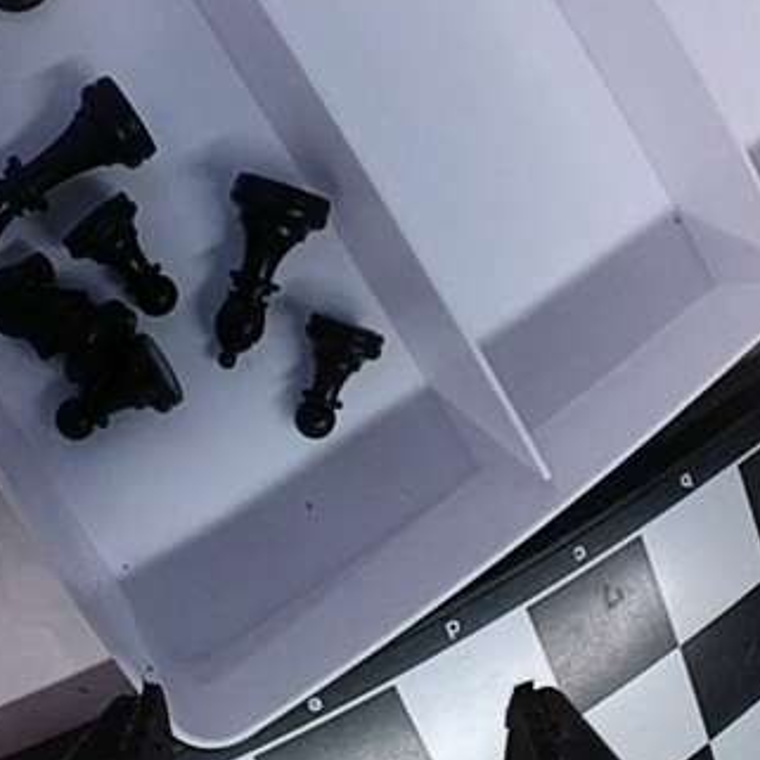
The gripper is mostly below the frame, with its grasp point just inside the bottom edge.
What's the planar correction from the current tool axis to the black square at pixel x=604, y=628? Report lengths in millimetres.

right: 60 millimetres and down: 48 millimetres

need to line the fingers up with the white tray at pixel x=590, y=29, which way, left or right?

right

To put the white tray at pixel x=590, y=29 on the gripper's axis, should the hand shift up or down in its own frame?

up

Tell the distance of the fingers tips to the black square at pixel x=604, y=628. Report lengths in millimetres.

~97 millimetres

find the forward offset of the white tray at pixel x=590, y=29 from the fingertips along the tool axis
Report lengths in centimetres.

~13.5 centimetres

